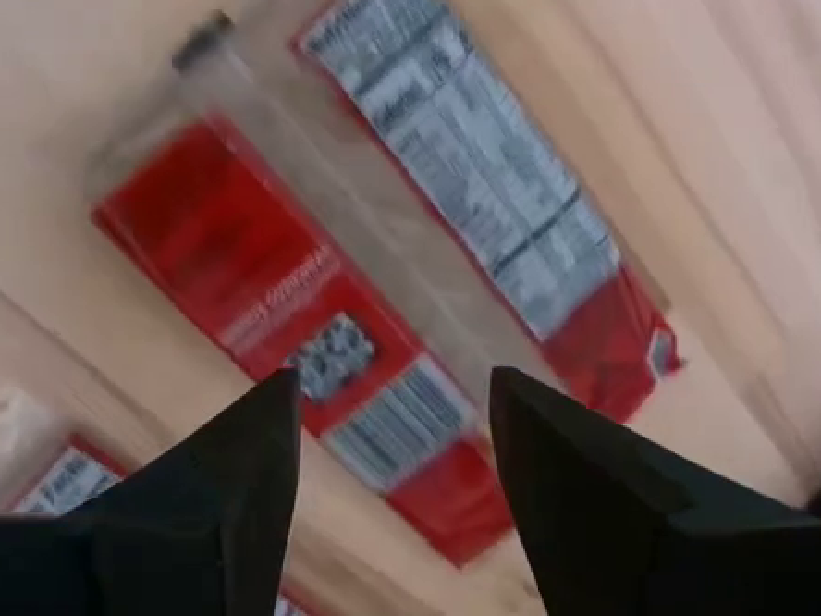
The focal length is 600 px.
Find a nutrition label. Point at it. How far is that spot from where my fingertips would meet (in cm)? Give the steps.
Where the fingertips would meet: pixel (403, 389), depth ≈ 10.9 cm
Nutrition label: pixel (400, 58), depth ≈ 14.9 cm
Ahead = object depth − fingertip depth = 14.9 − 10.9 = 4.0 cm
Right of the fingertips ≈ 0.3 cm
Down from the fingertips ≈ -7.6 cm
Distance = √(ahead² + right² + down²) = √(4.0² + 0.3² + (-7.6)²) = 8.6 cm
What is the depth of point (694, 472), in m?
0.067
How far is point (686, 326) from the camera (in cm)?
20.6
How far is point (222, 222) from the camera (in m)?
0.147
